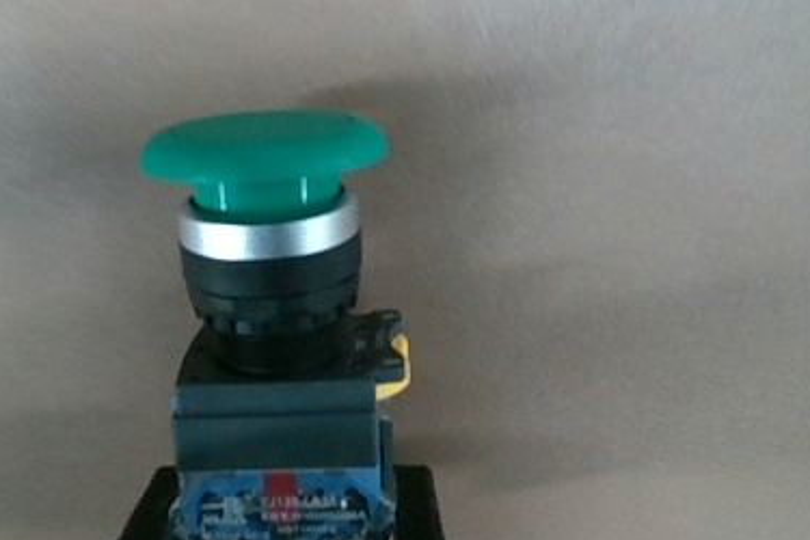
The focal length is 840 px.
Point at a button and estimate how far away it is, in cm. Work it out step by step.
Location: (266, 167)
Edges: (141, 170), (385, 154)
Size in pixels = sqrt((385 - 141)**2 + (170 - 154)**2) = 245 px
Physical size ~ 3.8 cm
Depth = focal length * physical size / size in pixels = 840 * 3.8 / 245 = 13.0 cm
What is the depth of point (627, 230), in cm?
15.8
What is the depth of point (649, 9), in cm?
14.9
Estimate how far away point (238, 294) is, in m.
0.130
